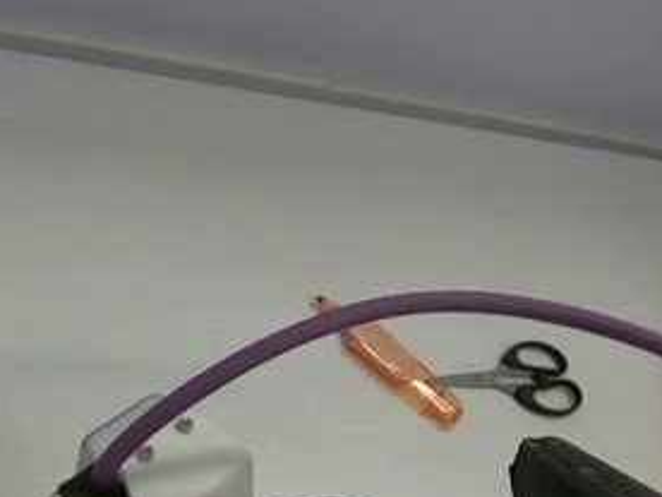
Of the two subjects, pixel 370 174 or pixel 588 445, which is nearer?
pixel 588 445

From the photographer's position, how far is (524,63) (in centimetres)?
81.4

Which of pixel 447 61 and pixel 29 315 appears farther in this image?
pixel 447 61

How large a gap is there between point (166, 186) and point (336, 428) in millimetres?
197

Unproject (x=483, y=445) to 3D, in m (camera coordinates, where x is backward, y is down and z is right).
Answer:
(-0.576, 0.122, 0.093)

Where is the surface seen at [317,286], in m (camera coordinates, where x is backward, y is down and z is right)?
(-0.608, 0.026, -0.009)

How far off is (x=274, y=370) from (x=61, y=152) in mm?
197

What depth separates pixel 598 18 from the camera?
31.23 inches

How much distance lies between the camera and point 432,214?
703mm

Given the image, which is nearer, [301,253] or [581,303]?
[301,253]

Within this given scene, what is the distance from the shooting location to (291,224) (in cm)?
63.6

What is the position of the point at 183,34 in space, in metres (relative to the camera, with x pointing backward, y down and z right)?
(-0.720, -0.159, -0.112)

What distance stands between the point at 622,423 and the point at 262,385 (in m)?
0.259

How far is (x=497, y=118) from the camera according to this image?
0.833m

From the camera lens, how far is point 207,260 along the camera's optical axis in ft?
1.918

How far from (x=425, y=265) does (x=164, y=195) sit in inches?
7.41

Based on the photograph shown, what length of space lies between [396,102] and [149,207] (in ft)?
0.900

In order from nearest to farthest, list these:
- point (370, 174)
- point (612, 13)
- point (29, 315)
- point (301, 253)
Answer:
point (29, 315) → point (301, 253) → point (370, 174) → point (612, 13)

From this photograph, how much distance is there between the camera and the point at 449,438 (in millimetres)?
569

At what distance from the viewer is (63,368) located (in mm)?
493

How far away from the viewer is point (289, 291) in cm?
59.5

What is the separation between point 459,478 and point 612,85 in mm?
444

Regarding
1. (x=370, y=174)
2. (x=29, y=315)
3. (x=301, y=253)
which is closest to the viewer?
(x=29, y=315)
